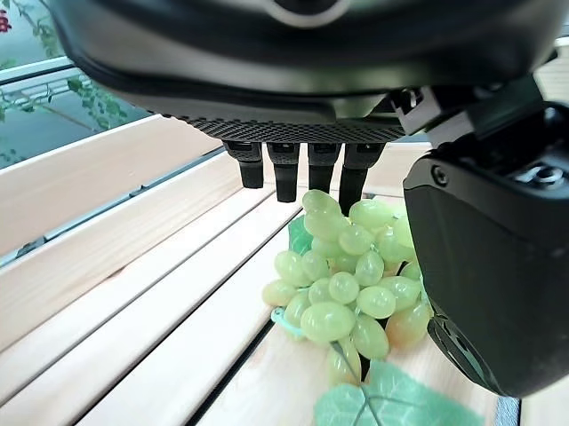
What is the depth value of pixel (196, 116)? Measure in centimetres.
The distance from the camera to pixel (196, 116) is 6.7 cm.
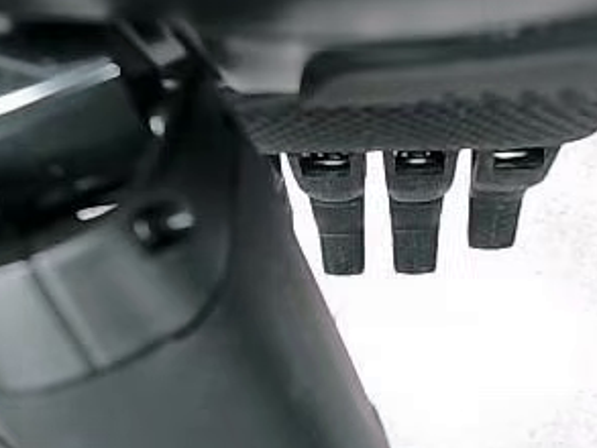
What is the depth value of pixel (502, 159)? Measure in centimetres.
The distance from the camera to pixel (502, 159) is 12.2 cm.
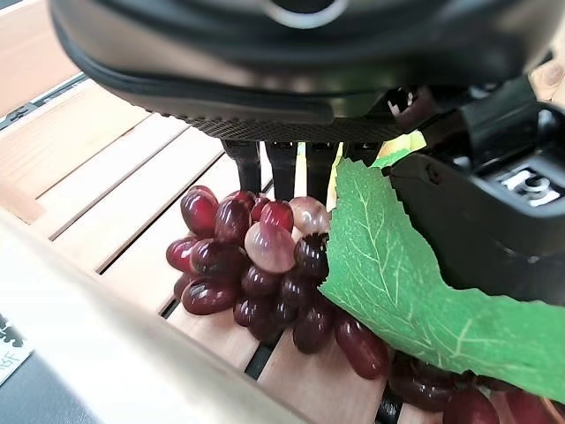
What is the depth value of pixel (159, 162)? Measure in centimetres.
The distance from the camera to pixel (159, 162) is 23.5 cm.
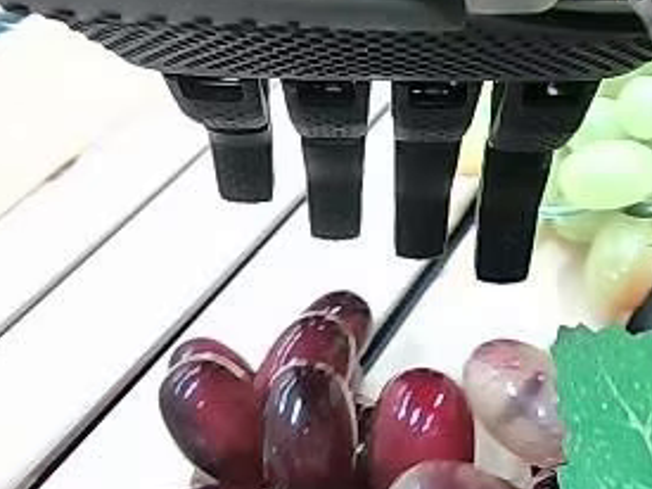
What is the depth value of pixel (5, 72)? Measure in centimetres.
The distance from the camera to pixel (5, 72) is 30.8 cm.
